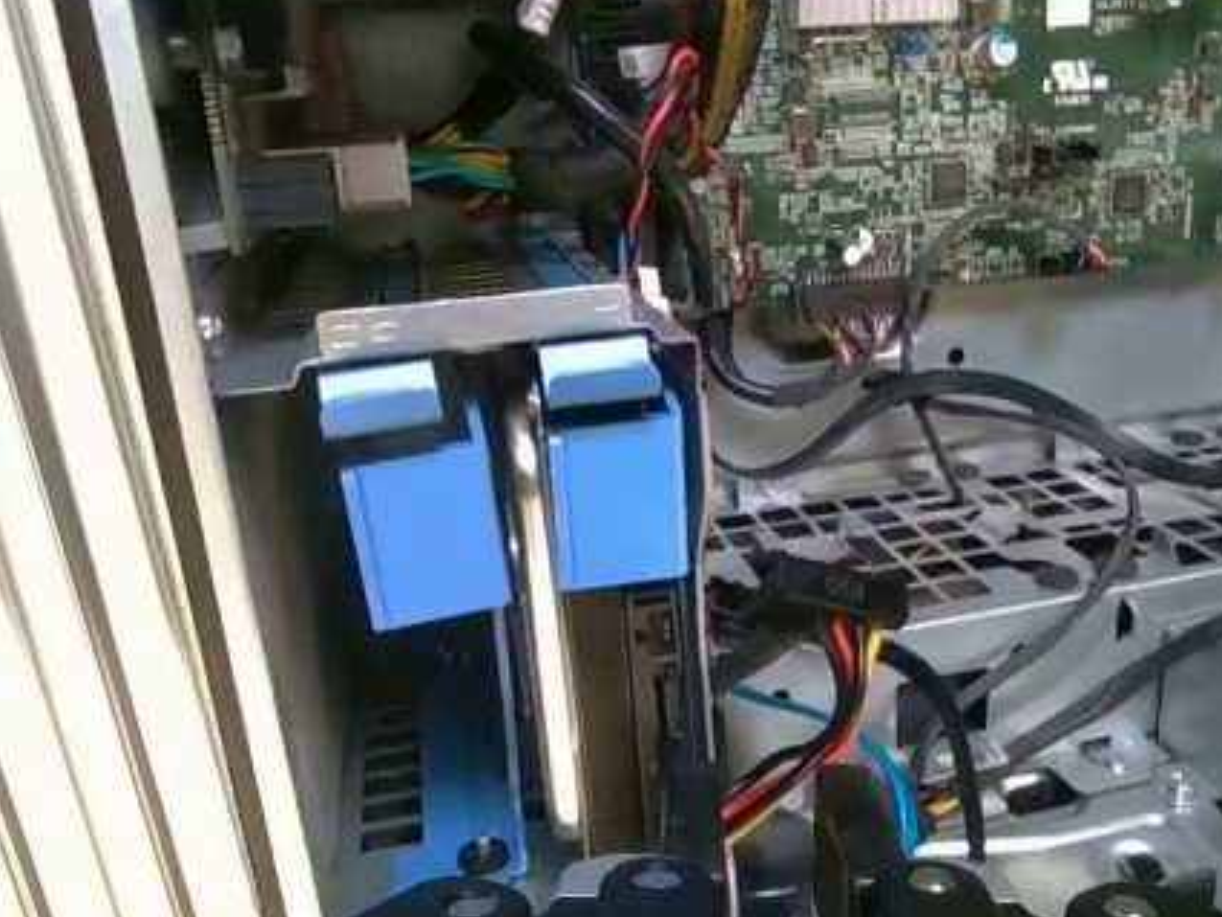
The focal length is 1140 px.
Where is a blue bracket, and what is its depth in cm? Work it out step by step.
Pixel: (613, 412)
Edge pixels: (604, 341), (629, 584)
Apparent size = sqrt((629 - 604)**2 + (584 - 341)**2) = 244 px
Physical size ~ 3.9 cm
Distance from the camera = focal length * physical size / apparent size = 1140 * 3.9 / 244 = 18.2 cm
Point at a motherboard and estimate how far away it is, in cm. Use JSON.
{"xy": [1062, 1], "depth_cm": 30.8}
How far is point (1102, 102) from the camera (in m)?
0.321
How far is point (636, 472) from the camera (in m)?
0.174
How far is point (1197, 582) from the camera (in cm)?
28.0
